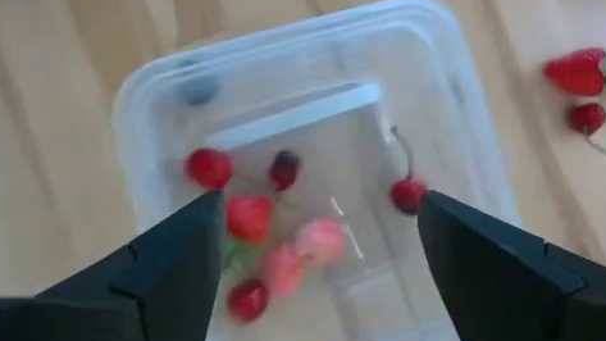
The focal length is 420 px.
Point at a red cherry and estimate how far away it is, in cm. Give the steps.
Location: (209, 166)
Opposite edges: (186, 169), (232, 169)
Span in the image = 232 − 186 = 46 px
Real span ≈ 2.7 cm
Depth = focal length × real span / span in the image = 420 × 2.7 / 46 = 24.7 cm
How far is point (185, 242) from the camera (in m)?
0.074
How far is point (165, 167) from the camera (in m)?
0.249
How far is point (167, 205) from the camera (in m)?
0.248
